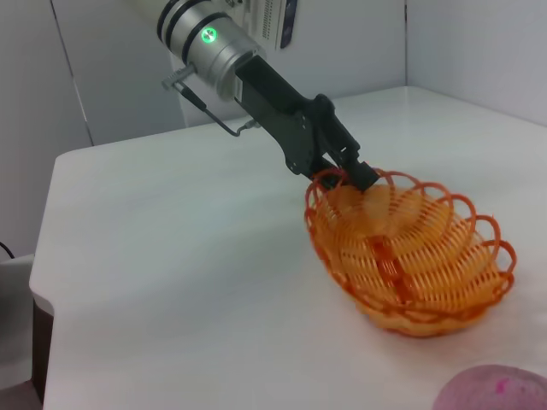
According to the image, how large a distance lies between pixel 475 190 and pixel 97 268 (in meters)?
0.362

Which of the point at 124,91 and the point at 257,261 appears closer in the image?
the point at 257,261

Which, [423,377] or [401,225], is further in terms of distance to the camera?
[401,225]

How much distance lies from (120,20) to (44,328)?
0.591 meters

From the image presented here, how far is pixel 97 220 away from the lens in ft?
1.806

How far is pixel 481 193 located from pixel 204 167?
336 millimetres

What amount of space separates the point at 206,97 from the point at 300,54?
173mm

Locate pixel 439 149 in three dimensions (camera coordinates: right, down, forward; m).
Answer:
(0.192, -0.069, 0.622)

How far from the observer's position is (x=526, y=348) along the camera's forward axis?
30.7cm

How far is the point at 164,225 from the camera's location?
0.520 m

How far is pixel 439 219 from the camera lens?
39.5cm

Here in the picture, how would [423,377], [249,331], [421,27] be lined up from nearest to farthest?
[423,377] < [249,331] < [421,27]

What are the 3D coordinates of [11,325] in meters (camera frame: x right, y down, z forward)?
(-0.406, 0.182, 0.793)

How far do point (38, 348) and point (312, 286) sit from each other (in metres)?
0.541

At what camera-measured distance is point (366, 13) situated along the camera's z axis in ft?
2.855

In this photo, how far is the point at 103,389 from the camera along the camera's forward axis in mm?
317

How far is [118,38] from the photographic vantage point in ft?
3.367

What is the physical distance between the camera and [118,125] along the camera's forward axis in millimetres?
1096

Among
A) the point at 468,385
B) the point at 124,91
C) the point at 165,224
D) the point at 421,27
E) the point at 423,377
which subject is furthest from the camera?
the point at 124,91

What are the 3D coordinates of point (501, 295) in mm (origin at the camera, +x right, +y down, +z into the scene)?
(136, 55, 321)

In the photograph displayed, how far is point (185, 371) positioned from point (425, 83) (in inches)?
27.96

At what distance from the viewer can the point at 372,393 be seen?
0.950 ft
